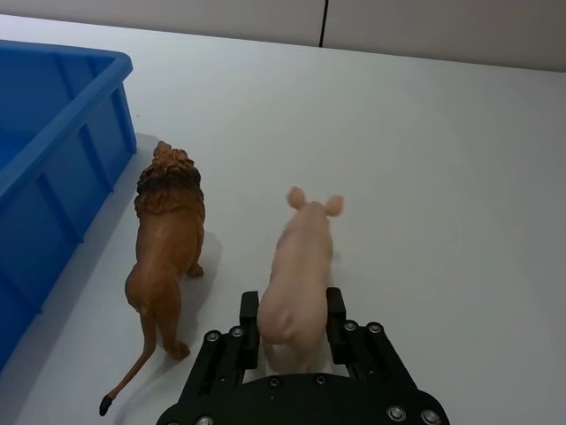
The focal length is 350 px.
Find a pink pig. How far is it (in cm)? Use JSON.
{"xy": [292, 314], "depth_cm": 14.6}
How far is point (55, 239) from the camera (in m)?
0.19
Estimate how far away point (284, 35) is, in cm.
47.2
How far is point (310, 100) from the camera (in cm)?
37.0
